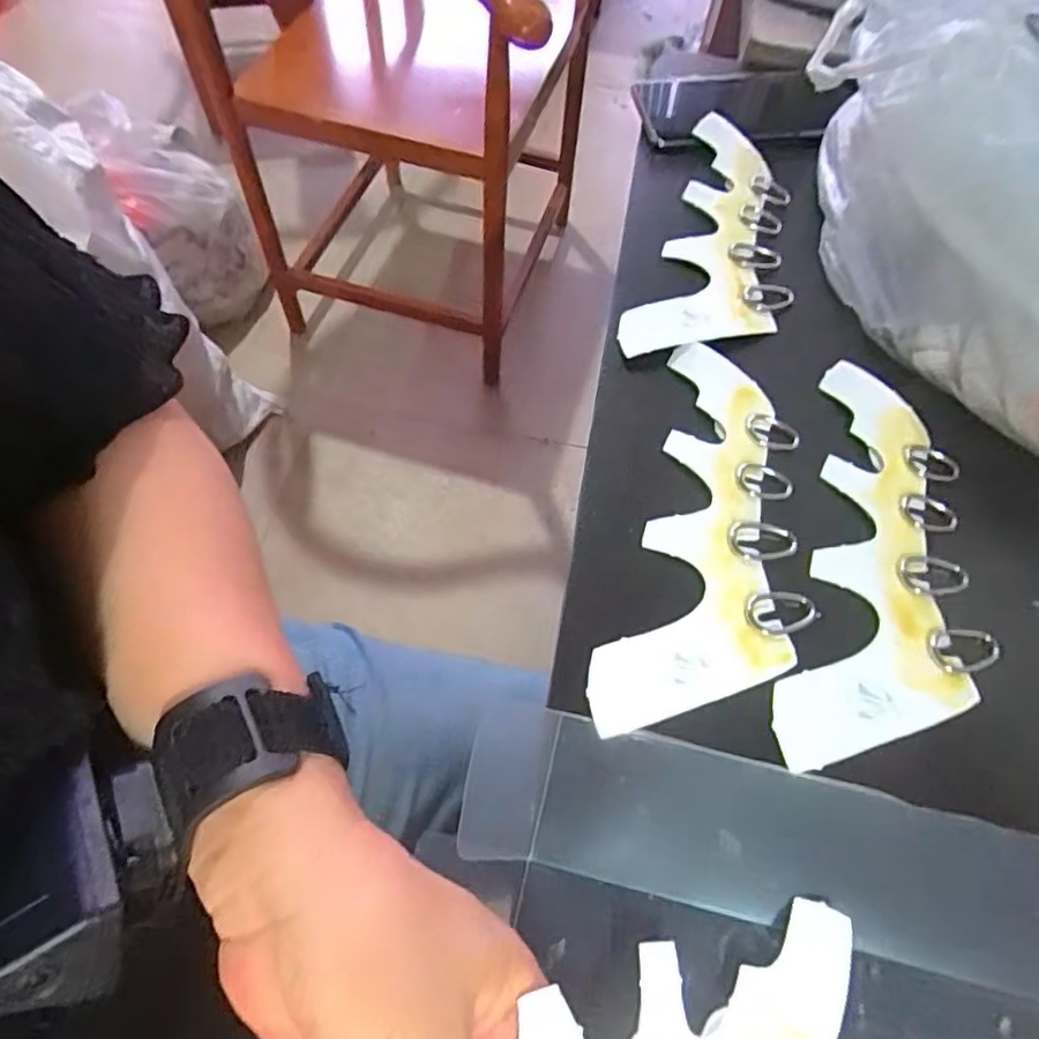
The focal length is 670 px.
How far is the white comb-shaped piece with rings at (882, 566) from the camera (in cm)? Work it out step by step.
Endpoints: (825, 371), (885, 745)
Physical size ≈ 18.2 cm
Size in the image = √((885 - 825)² + (745 - 371)²) = 379 px
Depth = focal length × physical size / size in the image = 670 × 18.2 / 379 = 32.2 cm
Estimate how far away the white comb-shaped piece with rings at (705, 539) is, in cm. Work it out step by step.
Endpoints: (708, 346), (604, 739)
Physical size ≈ 19.6 cm
Size in the image = √((708 - 604)² + (739 - 346)²) = 407 px
Depth = focal length × physical size / size in the image = 670 × 19.6 / 407 = 32.3 cm
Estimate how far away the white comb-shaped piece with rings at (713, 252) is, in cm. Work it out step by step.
Endpoints: (721, 115), (625, 359)
Physical size ≈ 16.4 cm
Size in the image = √((721 - 625)² + (359 - 115)²) = 262 px
Depth = focal length × physical size / size in the image = 670 × 16.4 / 262 = 41.9 cm
